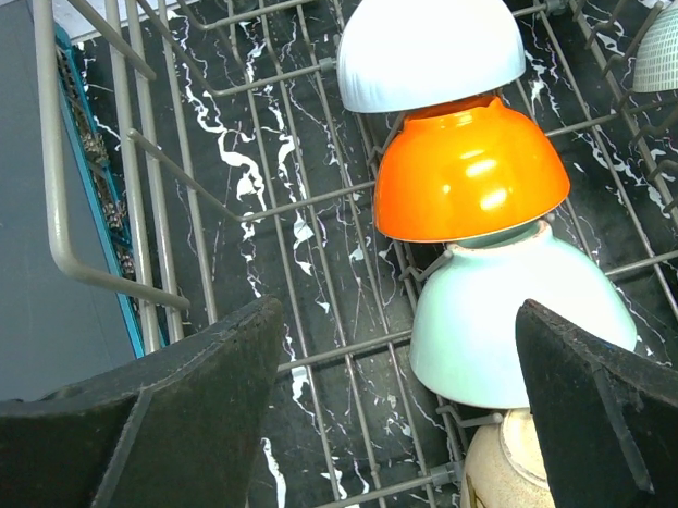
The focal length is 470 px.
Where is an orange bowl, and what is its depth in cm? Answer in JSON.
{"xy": [472, 176], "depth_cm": 23.7}
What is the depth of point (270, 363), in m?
0.137
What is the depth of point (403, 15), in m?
0.256
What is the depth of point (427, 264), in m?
0.352
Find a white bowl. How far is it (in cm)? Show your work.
Location: (431, 45)
Opposite edges: (339, 49), (522, 49)
Apparent size = 522 - 339 = 183 px
True size ~ 10.6 cm
Distance = focal length * true size / apparent size = 470 * 10.6 / 183 = 27.2 cm
